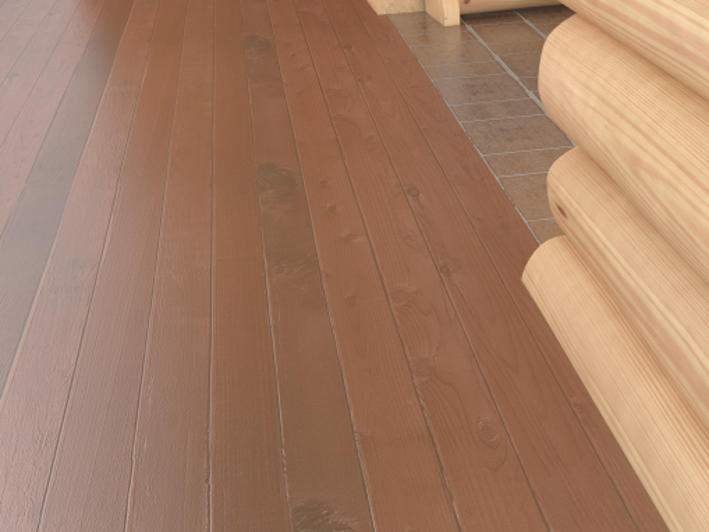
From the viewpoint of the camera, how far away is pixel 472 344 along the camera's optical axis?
3.63 m

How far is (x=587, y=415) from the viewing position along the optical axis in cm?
320

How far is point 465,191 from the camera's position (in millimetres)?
4862

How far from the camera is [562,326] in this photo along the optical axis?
11.8 ft

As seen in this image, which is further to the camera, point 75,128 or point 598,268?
point 75,128

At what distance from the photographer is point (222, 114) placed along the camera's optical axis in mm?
6148

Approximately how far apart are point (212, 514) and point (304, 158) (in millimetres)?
2700

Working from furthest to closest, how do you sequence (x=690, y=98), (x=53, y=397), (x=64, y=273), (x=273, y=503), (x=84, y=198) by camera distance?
(x=84, y=198)
(x=64, y=273)
(x=53, y=397)
(x=273, y=503)
(x=690, y=98)

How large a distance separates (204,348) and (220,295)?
1.26ft

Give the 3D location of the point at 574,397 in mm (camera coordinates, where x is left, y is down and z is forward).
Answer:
(-591, 354, 3292)

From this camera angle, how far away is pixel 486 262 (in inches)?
165

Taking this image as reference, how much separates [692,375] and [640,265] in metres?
0.44

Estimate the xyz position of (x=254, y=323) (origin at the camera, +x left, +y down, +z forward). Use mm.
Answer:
(311, 180, 3878)

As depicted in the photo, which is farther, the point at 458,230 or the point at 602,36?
the point at 458,230

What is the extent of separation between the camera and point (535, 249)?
4258 millimetres

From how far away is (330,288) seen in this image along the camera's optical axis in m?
4.08

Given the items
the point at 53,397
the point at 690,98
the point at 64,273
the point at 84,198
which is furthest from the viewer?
the point at 84,198

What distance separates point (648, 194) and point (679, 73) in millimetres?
277

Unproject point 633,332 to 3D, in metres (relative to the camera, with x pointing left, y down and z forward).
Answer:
(-0.74, 0.18, 3.26)

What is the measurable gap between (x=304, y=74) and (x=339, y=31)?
1077mm

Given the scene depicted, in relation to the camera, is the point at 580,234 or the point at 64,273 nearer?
the point at 580,234

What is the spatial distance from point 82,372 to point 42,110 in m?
3.11

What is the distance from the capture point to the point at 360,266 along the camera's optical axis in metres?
4.24
